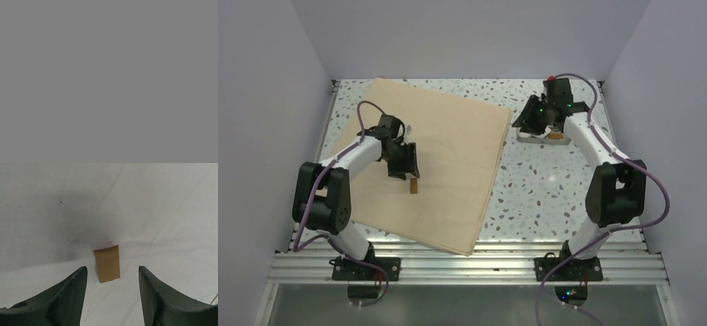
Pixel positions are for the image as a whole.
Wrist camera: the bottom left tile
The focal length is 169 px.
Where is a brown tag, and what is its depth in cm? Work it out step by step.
Position in the image: (107, 263)
Edges: (96, 266), (119, 262)
Apparent span = sqrt((119 - 96)^2 + (266 - 262)^2) = 23 px
Physical span ≈ 2.5 cm
Distance from the camera = focal length * physical span / apparent span = 169 * 2.5 / 23 = 18.4 cm
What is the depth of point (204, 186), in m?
0.171
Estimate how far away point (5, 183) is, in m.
0.116
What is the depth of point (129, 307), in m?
0.246
